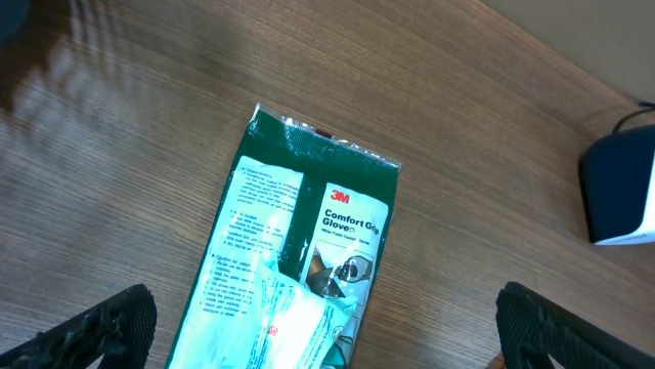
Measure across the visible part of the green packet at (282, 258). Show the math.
True size ≈ 12.7 cm
Endpoints: (211, 235), (370, 287)
Apparent size = sqrt((370 - 211)^2 + (287 - 235)^2) = 167 px
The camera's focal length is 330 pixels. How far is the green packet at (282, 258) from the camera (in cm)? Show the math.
Depth = focal length * true size / apparent size = 330 * 12.7 / 167 = 25.1 cm
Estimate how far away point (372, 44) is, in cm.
33.0
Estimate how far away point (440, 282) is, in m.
0.295
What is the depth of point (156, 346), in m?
0.221
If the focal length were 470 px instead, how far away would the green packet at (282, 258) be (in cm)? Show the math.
Depth = focal length * true size / apparent size = 470 * 12.7 / 167 = 35.7 cm
